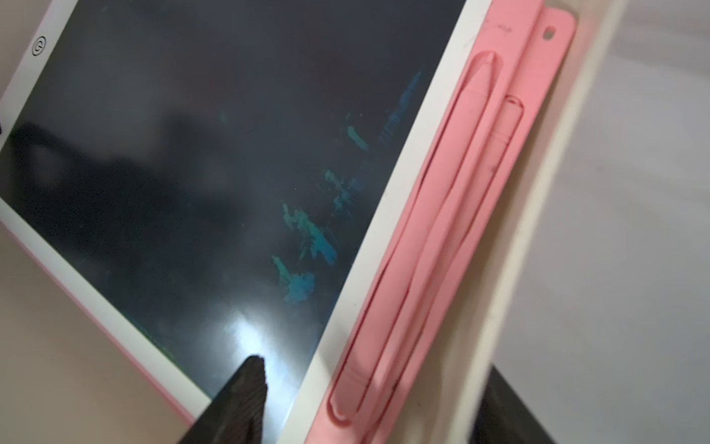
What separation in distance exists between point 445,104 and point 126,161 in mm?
143

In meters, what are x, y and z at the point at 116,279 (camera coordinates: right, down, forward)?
(-0.102, 0.023, 0.149)

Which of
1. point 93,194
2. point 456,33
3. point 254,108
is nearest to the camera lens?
point 456,33

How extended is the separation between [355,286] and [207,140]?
0.280ft

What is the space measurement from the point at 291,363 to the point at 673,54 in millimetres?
168

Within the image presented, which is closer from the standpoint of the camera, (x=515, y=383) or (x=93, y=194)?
(x=515, y=383)

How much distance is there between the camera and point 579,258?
4.63 inches

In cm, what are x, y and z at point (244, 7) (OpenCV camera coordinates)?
(-4.8, -8.8, 14.1)

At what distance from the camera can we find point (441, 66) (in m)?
0.11

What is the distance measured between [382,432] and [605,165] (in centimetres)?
11.3

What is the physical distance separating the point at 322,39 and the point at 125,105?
0.10m

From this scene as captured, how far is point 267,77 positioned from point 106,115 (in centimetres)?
9.1

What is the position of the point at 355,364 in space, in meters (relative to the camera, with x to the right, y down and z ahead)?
(0.000, 0.041, 0.109)

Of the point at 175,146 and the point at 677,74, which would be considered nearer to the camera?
the point at 677,74

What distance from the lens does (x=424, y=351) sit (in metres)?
0.10

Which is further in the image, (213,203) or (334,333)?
(213,203)

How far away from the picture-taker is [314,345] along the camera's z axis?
0.375 ft

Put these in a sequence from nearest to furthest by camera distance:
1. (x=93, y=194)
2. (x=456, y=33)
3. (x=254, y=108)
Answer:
(x=456, y=33)
(x=254, y=108)
(x=93, y=194)

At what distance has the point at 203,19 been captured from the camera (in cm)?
14.9

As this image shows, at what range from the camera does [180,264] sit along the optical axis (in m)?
0.14

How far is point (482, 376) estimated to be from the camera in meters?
0.09

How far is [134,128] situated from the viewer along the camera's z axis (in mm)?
155

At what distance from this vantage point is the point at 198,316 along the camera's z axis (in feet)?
0.44
